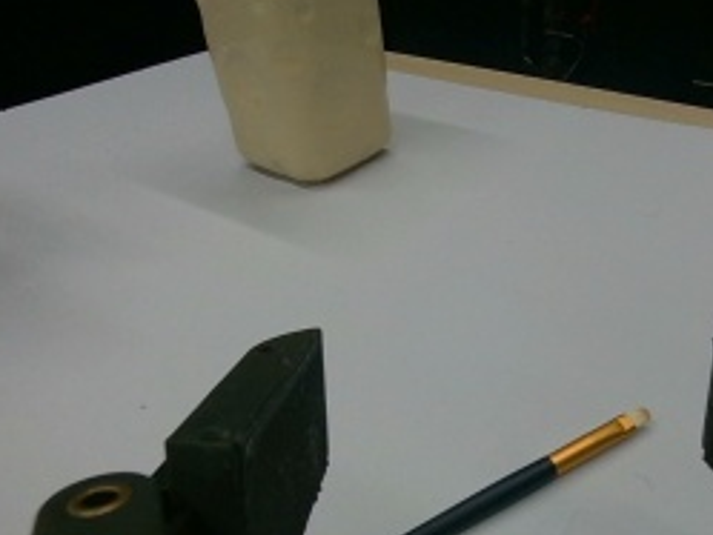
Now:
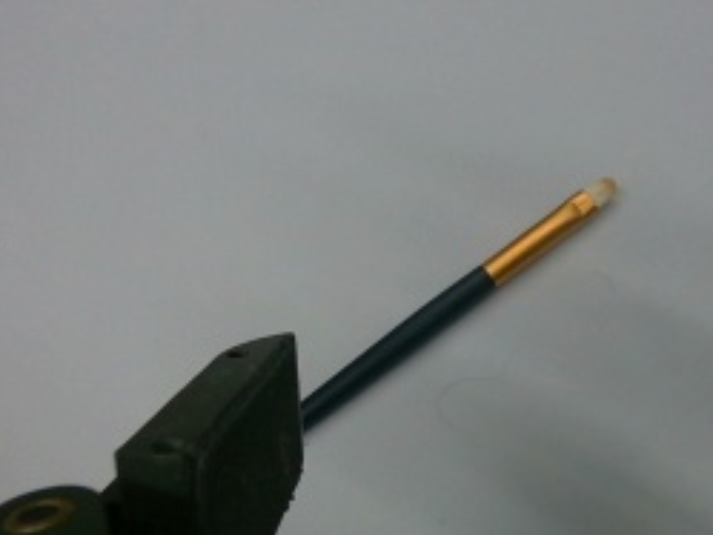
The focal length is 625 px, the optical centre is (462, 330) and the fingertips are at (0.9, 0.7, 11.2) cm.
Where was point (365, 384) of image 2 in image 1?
out of view
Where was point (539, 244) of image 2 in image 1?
[593, 446]
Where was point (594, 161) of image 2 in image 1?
[633, 396]
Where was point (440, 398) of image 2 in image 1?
out of view
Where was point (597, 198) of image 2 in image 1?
[635, 420]
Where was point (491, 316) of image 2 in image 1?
[551, 498]
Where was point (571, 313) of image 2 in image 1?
[618, 502]
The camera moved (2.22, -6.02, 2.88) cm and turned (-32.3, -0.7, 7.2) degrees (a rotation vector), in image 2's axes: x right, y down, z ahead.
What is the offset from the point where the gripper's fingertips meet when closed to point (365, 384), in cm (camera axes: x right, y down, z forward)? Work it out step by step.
Same point in image 1: out of view, so can't triangulate
Depth ≈ 16.0 cm
Right of the camera = (x - centre x) * depth / focal length = (365 - 462) * 16.0 / 625 = -2.5 cm
Down from the camera = (y - centre y) * depth / focal length = (384 - 330) * 16.0 / 625 = 1.4 cm
Offset = (right, down, depth) - fingertips = (-2.5, 1.4, 16.0) - (0.9, 0.7, 11.2) = (-3.4, 0.7, 4.8) cm
Would the fingertips close on that exact spot? no
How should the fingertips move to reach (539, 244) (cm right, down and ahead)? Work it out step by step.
Same point in image 1: (593, 446)
Lens distortion: small
Without the rotation = (593, 446) rotated by (32.3, 0.7, -7.2) degrees = (601, 61)
Shift in y = 61 - 244 = -183 px
Pixels from centre = 61 - 330 = -269 px
Depth = (focal length * move down - pixels from centre * move ahead) / shift = (625 * (-6.02) - (-269) * 2.88) / (-183) = (-3762.5 - (-774.72)) / (-183) = -2987.78 / (-183) = 16.3 cm
Right of the camera = (x - centre x) * depth / focal length = (539 - 462) * 16.3 / 625 = 2.0 cm
Down from the camera = (y - centre y) * depth / focal length = (244 - 330) * 16.3 / 625 = -2.2 cm
Offset = (right, down, depth) - fingertips = (2.0, -2.2, 16.3) - (0.9, 0.7, 11.2) = (1.1, -2.9, 5.1) cm
Would the fingertips close on that exact spot? no
